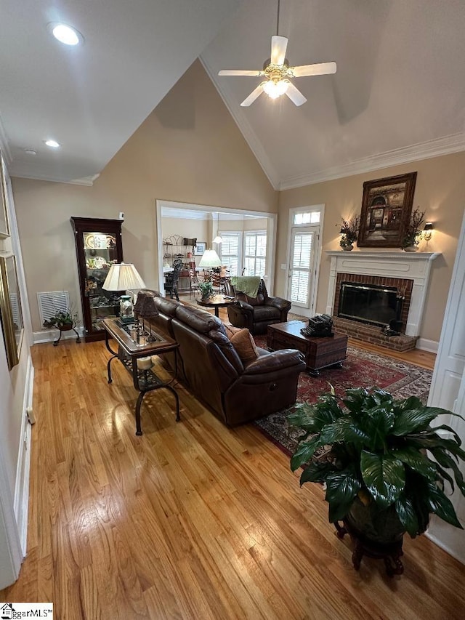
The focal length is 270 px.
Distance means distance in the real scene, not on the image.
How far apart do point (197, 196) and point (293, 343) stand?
3.71 m

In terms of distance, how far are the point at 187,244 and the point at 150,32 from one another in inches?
370

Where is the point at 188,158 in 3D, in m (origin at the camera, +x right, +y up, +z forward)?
(-0.86, 2.95, 5.32)

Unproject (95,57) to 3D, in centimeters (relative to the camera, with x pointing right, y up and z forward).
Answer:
(-79, 146, 157)

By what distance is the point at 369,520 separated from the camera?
49.2 inches

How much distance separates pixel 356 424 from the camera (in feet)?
3.90

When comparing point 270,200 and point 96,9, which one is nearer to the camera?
point 96,9

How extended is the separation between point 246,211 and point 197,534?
6.02 m

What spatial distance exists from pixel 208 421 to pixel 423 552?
163cm

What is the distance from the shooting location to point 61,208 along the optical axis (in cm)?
433

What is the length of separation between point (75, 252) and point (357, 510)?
4850mm

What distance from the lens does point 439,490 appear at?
3.62ft

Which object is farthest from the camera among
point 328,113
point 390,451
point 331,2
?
point 328,113

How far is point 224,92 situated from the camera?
5242mm

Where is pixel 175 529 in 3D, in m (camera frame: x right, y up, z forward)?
(-0.32, -1.24, 1.55)

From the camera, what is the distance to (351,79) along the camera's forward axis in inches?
155

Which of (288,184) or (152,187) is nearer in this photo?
(152,187)

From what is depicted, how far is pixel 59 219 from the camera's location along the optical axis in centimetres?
432

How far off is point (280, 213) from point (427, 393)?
5.19 metres

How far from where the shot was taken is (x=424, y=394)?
306 centimetres

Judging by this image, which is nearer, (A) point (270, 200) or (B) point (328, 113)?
(B) point (328, 113)

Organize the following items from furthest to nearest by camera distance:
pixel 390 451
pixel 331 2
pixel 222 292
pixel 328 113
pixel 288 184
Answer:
pixel 222 292 → pixel 288 184 → pixel 328 113 → pixel 331 2 → pixel 390 451

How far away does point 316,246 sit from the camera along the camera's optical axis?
611 cm
